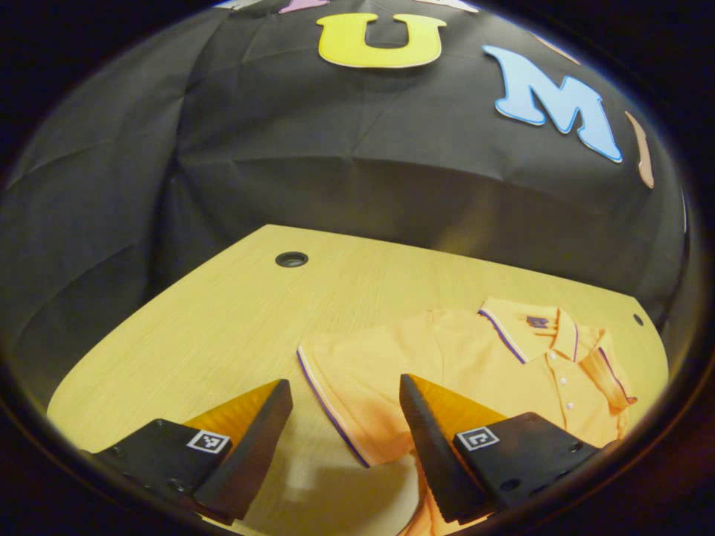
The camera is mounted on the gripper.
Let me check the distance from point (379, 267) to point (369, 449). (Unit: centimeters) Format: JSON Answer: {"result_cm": 31.1}
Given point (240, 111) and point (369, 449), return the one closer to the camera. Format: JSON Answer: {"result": "point (369, 449)"}
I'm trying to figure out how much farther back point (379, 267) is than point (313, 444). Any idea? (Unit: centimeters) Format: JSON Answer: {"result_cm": 26.6}
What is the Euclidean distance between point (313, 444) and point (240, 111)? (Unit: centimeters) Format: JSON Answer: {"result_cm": 75.8}
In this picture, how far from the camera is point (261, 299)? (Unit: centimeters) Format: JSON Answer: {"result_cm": 29.2}
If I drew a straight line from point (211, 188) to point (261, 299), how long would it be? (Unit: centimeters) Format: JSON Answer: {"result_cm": 52.8}
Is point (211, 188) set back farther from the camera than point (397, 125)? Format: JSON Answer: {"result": true}
